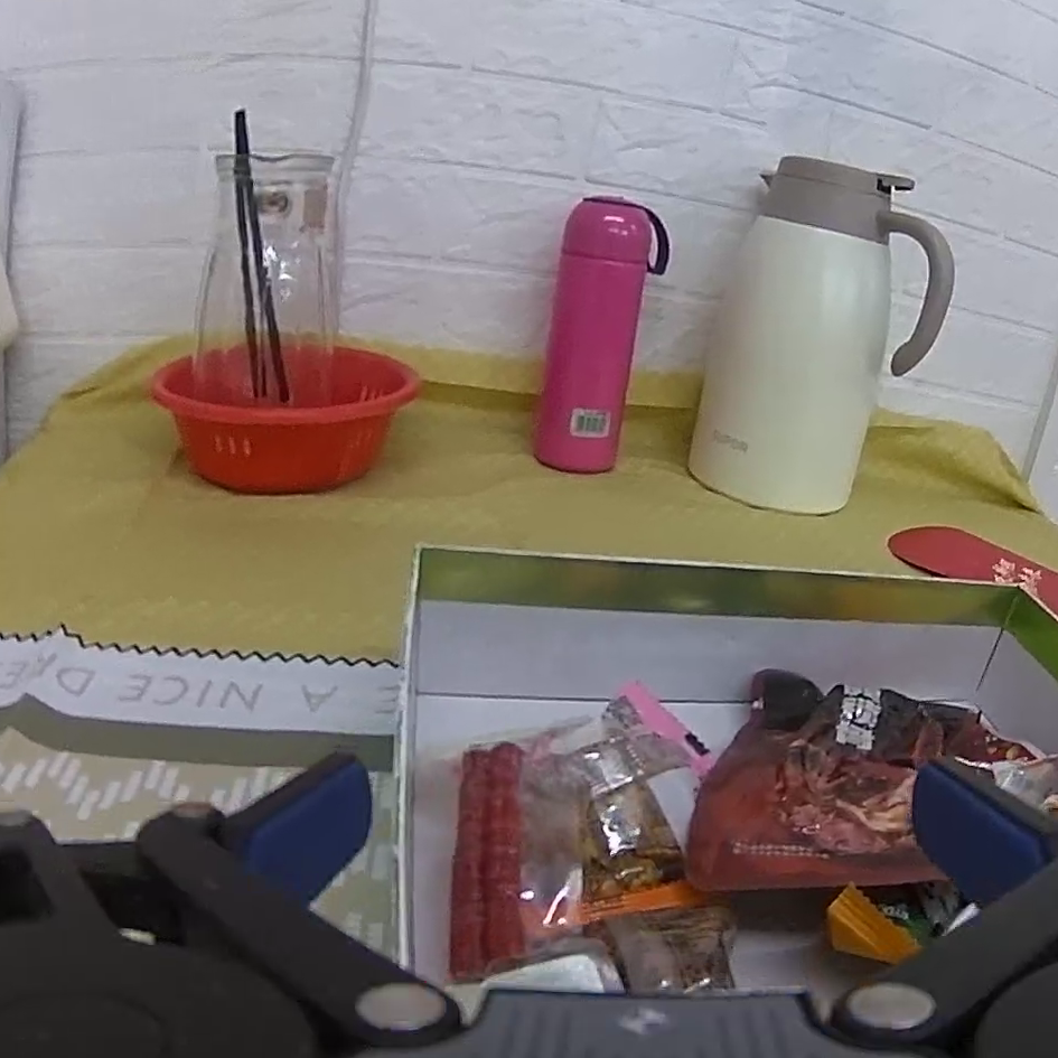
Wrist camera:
<question>If you pull the red bowl at pixel (x=283, y=421) toward the centre of the photo, on which side of it are you, left or right?</question>
<answer>Right.</answer>
<question>In this photo, which edge of the cream thermos jug faces toward the red sausage packet at pixel (x=480, y=851): right or left?</question>
<answer>Left.</answer>
<question>Drawing a vertical line through the cream thermos jug, how many of the red sausage packet at pixel (x=480, y=851) and the cream thermos jug lie strictly to its left in the picture: one or none?</question>
<answer>One.</answer>
<question>A list sorted from nearest to farthest from the camera puts the cream thermos jug before the dark red meat packet at pixel (x=802, y=803). Is that order wrong or correct?</question>
<answer>Wrong.</answer>
<question>Which way should I push the dark red meat packet at pixel (x=802, y=803) to get it closer to the pink bottle at pixel (x=596, y=333): left or right, from the camera's view?</question>
<answer>Left.</answer>
<question>Viewing this image upside down (turned, not mirrored), which side of the dark red meat packet at pixel (x=802, y=803) is the pink bottle at pixel (x=596, y=333) on, left or right?</question>
<answer>Right.</answer>
